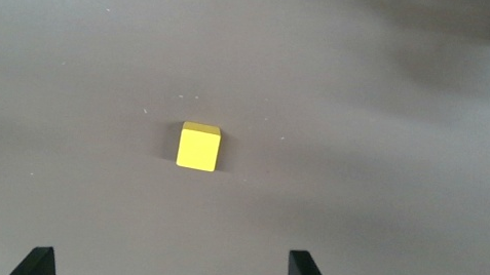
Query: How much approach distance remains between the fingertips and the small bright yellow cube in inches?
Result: 13.4 inches along the approach axis.
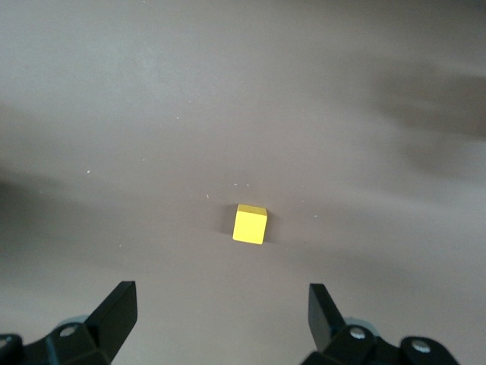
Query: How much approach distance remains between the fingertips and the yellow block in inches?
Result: 12.0 inches along the approach axis.
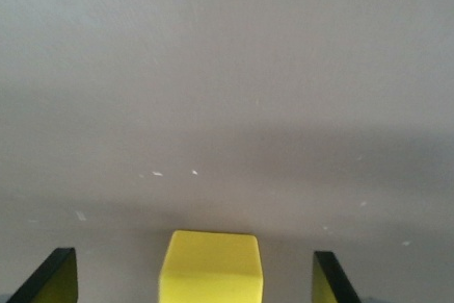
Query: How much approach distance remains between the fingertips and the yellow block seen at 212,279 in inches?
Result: 1.1 inches along the approach axis.
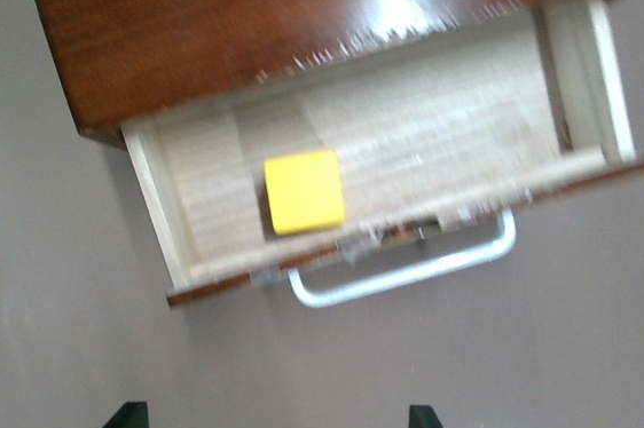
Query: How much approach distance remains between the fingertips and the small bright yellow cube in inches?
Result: 5.6 inches along the approach axis.
